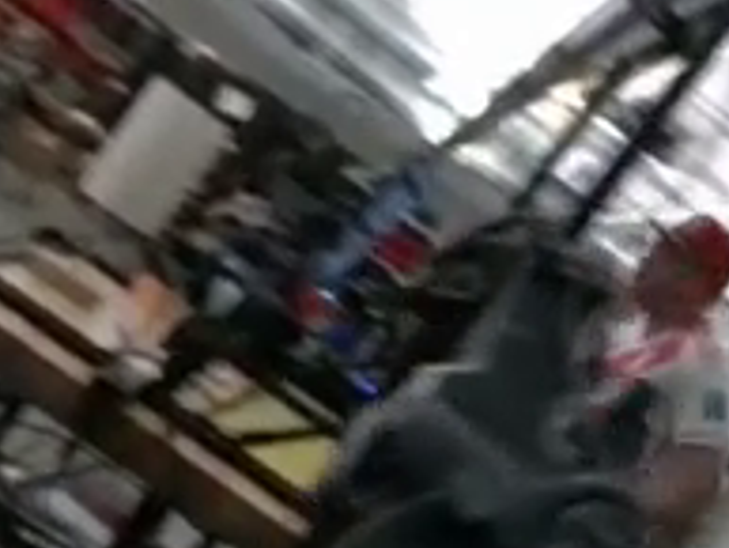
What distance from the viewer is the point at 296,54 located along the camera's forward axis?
4675 millimetres

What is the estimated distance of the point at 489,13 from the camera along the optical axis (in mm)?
4628

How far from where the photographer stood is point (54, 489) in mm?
3032

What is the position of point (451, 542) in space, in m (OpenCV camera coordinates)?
(0.024, 0.074, 0.333)

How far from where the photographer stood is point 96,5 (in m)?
4.671

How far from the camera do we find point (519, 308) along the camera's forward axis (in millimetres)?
468

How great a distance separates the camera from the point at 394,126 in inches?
184.17

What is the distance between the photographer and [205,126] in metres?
2.165

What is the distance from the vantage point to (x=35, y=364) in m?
1.662

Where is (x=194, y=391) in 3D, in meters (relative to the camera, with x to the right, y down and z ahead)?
(-0.266, 0.185, 1.910)

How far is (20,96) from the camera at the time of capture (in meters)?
4.699

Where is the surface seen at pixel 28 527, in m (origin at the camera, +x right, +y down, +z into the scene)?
(-0.782, 0.589, 2.791)
